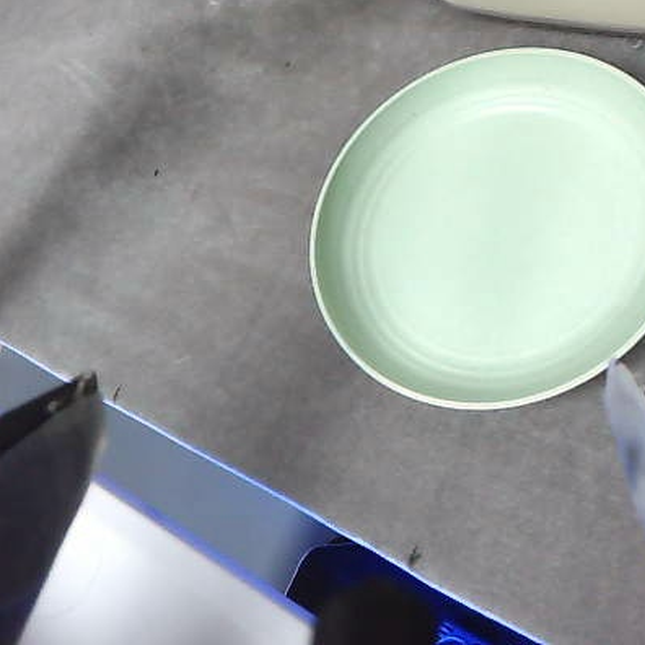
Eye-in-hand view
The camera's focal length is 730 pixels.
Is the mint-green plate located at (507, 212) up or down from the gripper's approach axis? down
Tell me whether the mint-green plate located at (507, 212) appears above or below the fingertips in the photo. above
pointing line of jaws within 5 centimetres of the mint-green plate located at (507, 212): no
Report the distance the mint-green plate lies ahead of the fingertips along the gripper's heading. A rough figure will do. 25 centimetres
